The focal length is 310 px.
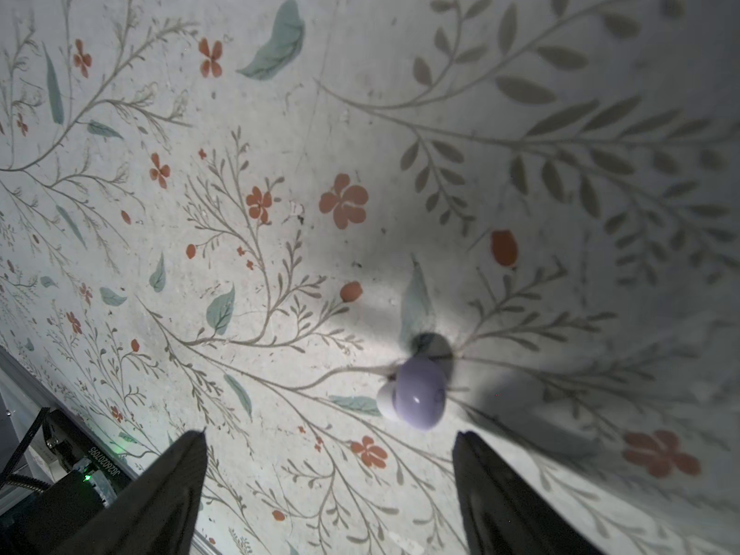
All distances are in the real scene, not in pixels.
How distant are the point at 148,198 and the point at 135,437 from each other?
0.200 m

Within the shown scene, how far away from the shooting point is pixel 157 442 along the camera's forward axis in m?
0.217

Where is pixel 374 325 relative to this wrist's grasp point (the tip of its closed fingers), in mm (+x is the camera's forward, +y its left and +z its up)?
(16, -12, 34)

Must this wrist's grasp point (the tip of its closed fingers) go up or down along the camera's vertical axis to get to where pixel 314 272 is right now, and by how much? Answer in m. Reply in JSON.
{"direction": "up", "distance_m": 0.051}

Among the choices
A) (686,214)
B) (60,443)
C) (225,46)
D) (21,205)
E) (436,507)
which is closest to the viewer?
(686,214)

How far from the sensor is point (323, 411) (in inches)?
5.31

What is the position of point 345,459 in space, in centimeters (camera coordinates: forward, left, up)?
(13.9, 1.2, -7.5)

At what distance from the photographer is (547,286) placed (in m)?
0.087

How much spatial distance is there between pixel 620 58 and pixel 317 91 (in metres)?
0.072

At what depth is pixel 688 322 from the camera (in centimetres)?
7.9

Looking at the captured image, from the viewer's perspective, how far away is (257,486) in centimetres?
17.6

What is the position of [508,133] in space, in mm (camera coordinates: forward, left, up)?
(80, -33, 33)

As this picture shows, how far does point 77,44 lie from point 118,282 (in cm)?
11.5

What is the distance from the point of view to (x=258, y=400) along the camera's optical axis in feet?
0.496

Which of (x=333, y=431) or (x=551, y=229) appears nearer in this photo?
(x=551, y=229)

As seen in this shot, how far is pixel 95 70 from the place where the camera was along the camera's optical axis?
12.6 centimetres

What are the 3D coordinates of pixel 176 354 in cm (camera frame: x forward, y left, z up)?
(16.9, 11.3, -4.2)

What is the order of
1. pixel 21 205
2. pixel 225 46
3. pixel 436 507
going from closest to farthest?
pixel 225 46 < pixel 436 507 < pixel 21 205

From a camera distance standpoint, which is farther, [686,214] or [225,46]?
[225,46]

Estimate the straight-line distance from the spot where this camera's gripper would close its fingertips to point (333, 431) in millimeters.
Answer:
44

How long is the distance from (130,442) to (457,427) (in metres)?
0.275

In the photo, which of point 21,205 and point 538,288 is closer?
point 538,288

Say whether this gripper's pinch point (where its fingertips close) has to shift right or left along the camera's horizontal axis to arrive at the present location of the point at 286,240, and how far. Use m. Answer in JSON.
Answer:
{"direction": "left", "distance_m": 0.021}

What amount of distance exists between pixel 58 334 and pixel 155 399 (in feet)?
0.426

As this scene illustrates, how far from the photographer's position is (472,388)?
10.4 cm

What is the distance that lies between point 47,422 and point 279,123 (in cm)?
42.5

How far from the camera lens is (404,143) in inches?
3.50
